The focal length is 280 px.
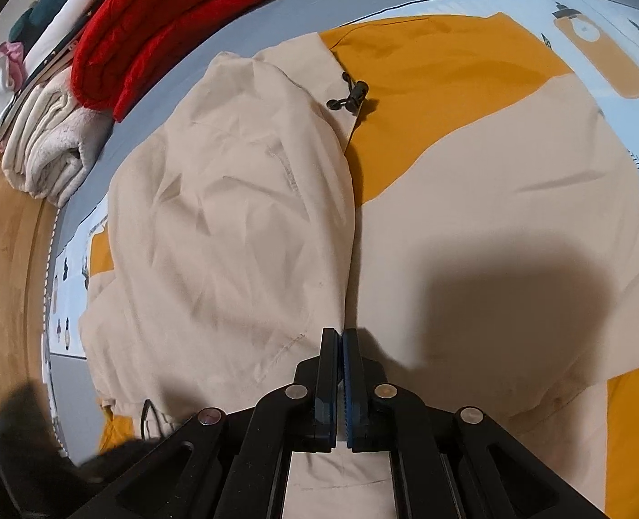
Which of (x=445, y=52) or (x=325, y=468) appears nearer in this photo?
(x=325, y=468)

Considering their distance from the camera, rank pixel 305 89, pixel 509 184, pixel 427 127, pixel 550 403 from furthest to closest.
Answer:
1. pixel 305 89
2. pixel 427 127
3. pixel 509 184
4. pixel 550 403

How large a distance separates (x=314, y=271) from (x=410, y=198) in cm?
6.3

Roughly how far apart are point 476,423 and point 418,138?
148 millimetres

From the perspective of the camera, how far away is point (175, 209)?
19.4 centimetres

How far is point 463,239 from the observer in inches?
4.77

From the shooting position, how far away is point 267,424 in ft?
0.209

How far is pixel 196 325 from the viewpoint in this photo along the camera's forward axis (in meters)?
0.163

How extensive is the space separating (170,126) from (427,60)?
0.769ft

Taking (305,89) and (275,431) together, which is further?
(305,89)

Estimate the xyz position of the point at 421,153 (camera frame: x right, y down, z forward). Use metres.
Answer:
(0.057, -0.061, 0.144)

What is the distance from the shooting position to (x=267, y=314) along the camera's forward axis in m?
0.147

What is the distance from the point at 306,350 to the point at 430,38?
238mm

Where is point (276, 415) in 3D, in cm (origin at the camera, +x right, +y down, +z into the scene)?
(-1.2, 4.2, 6.8)

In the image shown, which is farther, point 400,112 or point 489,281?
point 400,112

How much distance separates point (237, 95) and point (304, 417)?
23.0 cm

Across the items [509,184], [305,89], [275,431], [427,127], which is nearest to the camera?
[275,431]

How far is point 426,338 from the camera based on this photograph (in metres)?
0.118

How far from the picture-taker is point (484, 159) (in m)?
0.125

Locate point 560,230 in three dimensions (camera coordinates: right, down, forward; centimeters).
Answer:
(11.7, -1.5, 9.9)

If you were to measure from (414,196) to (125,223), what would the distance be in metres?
0.239

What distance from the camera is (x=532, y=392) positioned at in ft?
0.295

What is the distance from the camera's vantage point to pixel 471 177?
0.417ft
